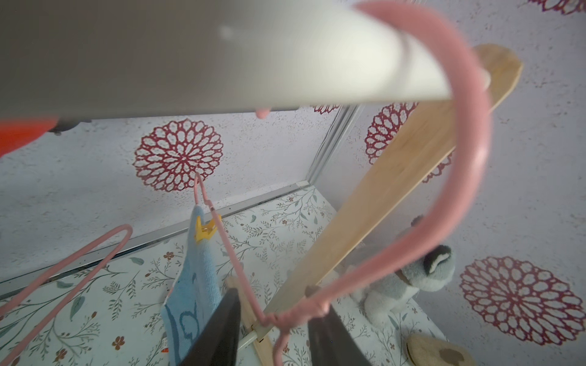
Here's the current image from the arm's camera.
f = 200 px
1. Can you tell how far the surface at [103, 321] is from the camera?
336 mm
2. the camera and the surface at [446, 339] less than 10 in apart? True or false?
False
